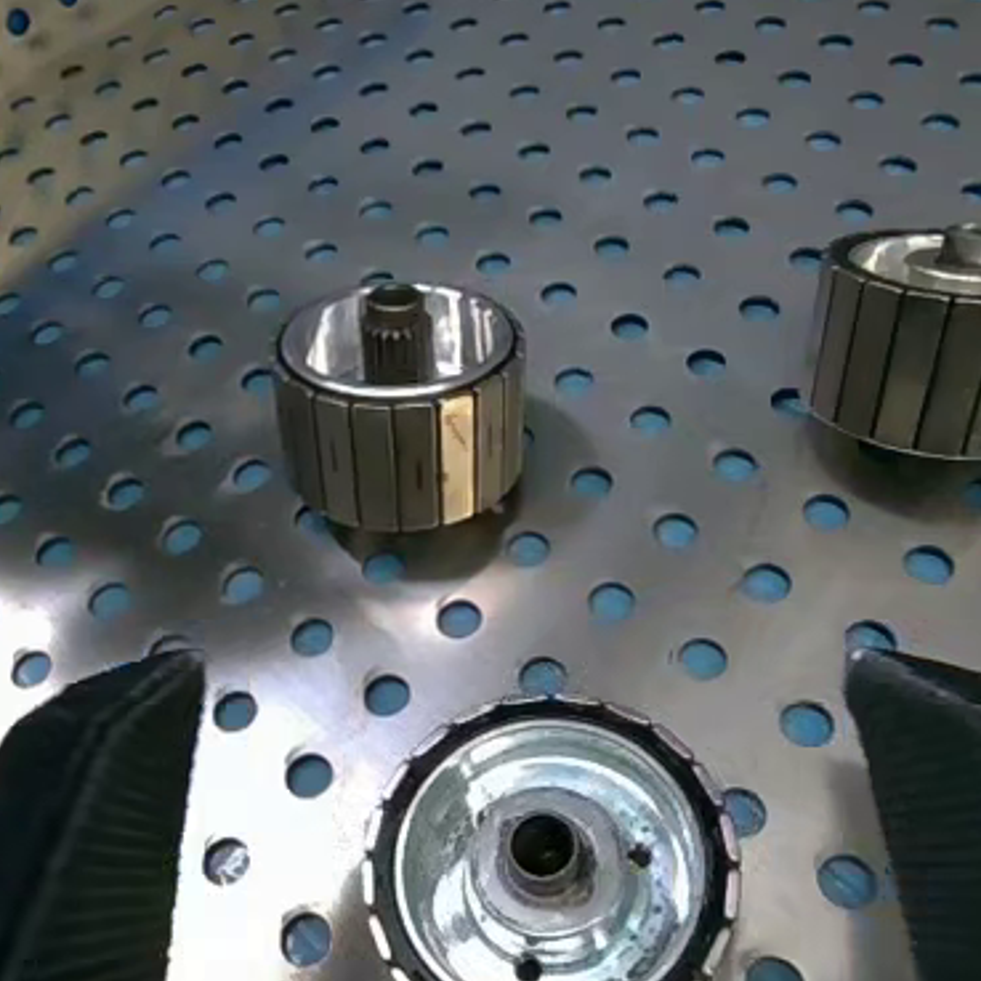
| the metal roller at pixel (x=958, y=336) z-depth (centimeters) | 13 |
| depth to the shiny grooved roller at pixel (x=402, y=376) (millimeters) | 144 |
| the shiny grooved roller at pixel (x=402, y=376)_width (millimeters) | 34 |
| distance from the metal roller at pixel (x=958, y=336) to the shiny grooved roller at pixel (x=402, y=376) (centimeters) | 7 |
